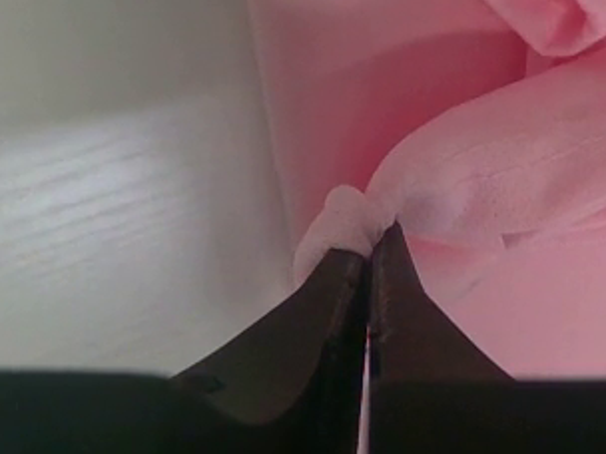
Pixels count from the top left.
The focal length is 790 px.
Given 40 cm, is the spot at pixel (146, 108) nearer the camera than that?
Yes
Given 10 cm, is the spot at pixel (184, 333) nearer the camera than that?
No
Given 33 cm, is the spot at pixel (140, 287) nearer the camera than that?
Yes
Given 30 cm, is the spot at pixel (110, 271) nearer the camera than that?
Yes
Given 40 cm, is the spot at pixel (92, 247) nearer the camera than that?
Yes
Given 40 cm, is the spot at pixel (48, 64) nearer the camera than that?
Yes
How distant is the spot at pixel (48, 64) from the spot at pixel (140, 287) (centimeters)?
Approx. 5.7 cm
